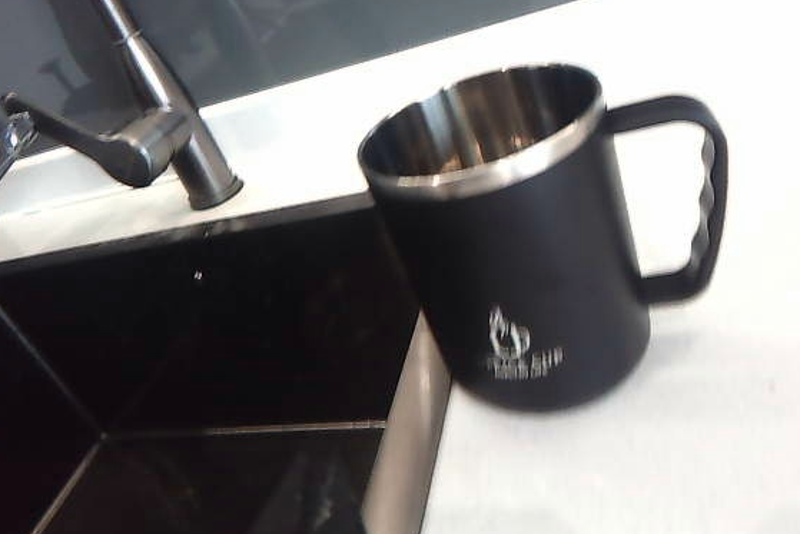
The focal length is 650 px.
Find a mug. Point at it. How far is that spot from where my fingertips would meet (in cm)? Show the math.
Where the fingertips would meet: pixel (320, 484), depth: about 9.6 cm
Mug: pixel (524, 249), depth: about 19.9 cm
Forward = object depth - fingertip depth = 19.9 - 9.6 = 10.3 cm
Right of the fingertips: about 5.3 cm
Down from the fingertips: about -3.2 cm
Distance = sqrt(forward^2 + right^2 + down^2) = sqrt(10.3^2 + 5.3^2 + (-3.2)^2) = 12.0 cm
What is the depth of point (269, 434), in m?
0.581
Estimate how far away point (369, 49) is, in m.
0.523
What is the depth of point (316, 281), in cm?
47.0
